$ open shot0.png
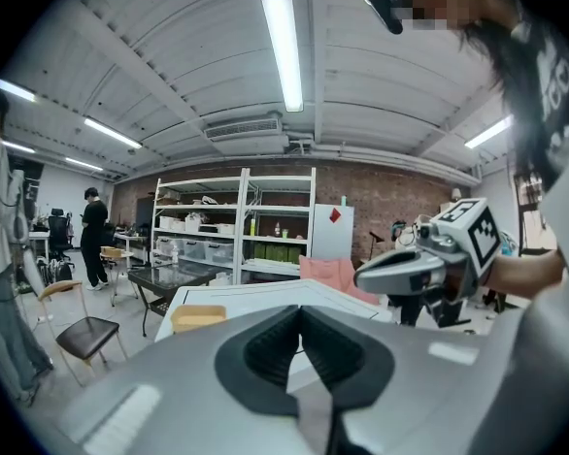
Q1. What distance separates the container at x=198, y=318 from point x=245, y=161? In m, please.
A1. ~3.02m

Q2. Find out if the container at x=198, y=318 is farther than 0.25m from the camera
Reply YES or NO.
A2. YES

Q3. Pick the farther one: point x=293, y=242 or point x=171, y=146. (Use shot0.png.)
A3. Looks like point x=171, y=146.

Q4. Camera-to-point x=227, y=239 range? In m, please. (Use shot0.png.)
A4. I'd estimate 2.27m.

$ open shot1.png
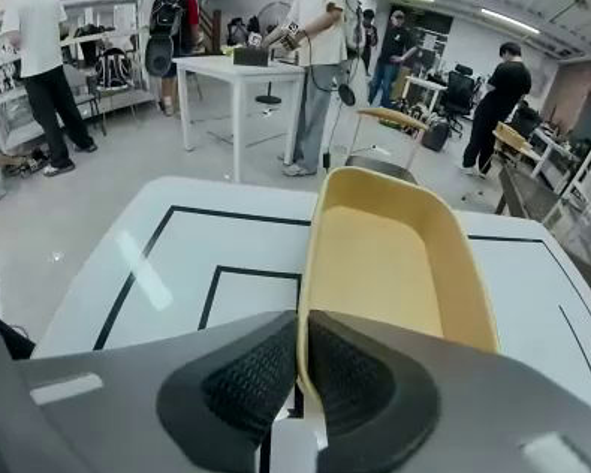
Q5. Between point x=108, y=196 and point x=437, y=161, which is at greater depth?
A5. Point x=437, y=161 is further away.

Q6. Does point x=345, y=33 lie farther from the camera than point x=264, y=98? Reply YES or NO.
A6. NO

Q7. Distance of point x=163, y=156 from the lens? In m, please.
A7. Point x=163, y=156 sits about 1.70m away.

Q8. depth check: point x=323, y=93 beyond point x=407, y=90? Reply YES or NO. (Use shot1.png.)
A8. NO

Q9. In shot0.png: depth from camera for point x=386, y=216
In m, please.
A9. I'd say 2.35m.

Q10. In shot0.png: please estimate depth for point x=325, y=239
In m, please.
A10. 1.91m.

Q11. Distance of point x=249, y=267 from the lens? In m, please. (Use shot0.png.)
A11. Point x=249, y=267 sits about 2.06m away.

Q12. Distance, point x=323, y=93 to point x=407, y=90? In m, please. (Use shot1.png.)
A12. I get 2.88m.

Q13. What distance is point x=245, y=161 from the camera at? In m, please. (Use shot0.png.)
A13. About 2.88m from the camera.

